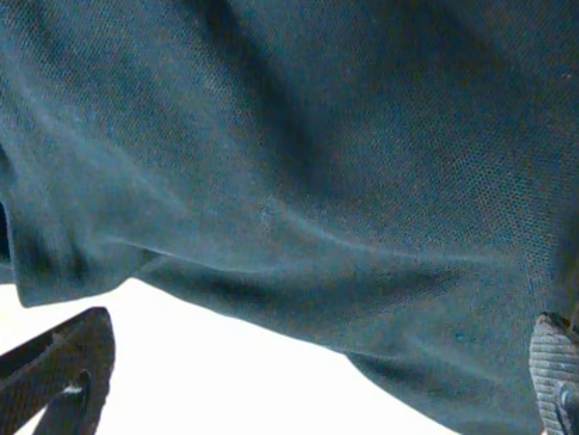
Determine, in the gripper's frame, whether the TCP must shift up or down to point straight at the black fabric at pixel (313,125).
up
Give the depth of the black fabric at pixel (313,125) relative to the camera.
about 0.127m
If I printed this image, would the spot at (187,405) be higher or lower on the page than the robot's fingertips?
lower
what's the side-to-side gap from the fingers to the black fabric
left 0.003m
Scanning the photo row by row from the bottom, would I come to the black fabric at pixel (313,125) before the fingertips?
no
